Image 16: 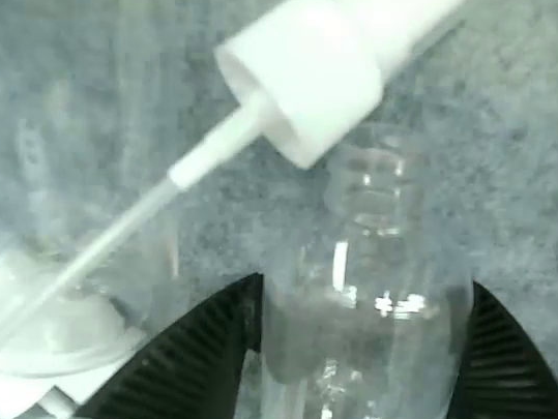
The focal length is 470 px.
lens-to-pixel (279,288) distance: 4in
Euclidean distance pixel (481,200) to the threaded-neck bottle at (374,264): 1in
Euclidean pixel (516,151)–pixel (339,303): 2in
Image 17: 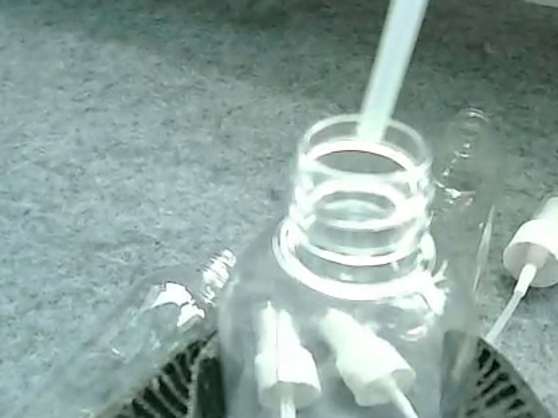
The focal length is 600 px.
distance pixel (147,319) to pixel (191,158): 4in
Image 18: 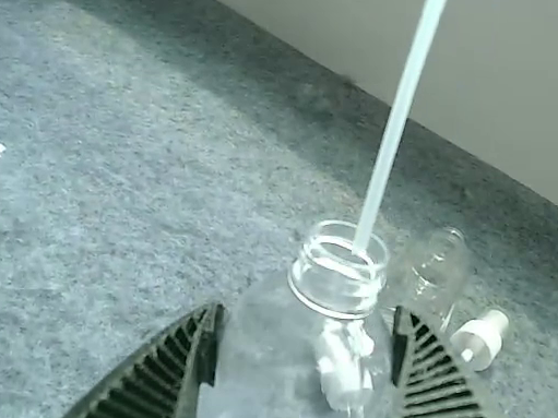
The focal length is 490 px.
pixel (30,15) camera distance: 17in
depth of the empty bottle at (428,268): 13in
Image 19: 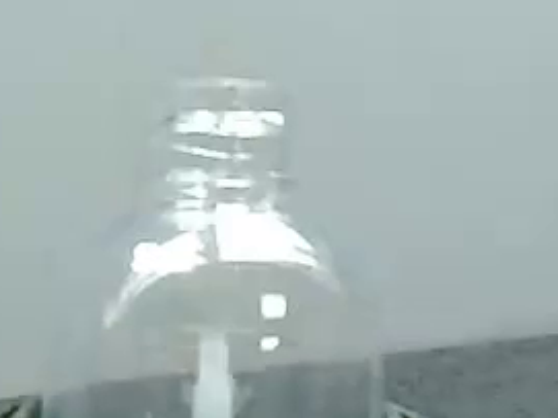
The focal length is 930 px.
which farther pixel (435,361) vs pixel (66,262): Pixel (435,361)
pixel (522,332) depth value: 15in
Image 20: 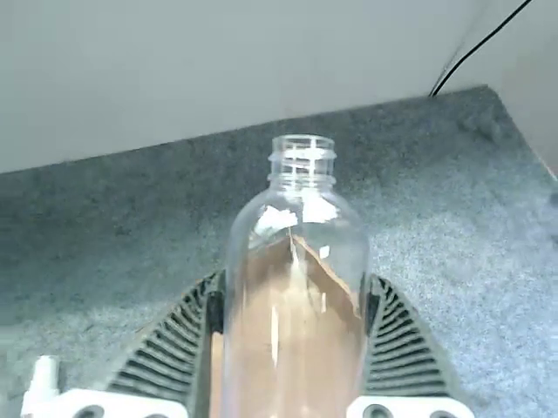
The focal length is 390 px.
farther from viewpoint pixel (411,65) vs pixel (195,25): Pixel (411,65)
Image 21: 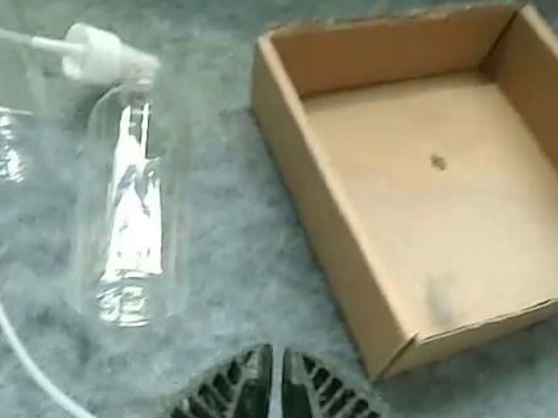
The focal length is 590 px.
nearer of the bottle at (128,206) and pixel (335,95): The bottle at (128,206)
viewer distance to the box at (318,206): 10in
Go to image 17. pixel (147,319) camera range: 9in
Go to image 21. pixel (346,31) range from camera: 11in
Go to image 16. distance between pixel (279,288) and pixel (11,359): 3in
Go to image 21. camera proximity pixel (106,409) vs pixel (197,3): Pixel (106,409)
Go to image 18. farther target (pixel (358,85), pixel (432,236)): Pixel (358,85)
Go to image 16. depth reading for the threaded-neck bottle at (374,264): 4in
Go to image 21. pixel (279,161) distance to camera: 11in
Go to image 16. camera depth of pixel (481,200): 4in
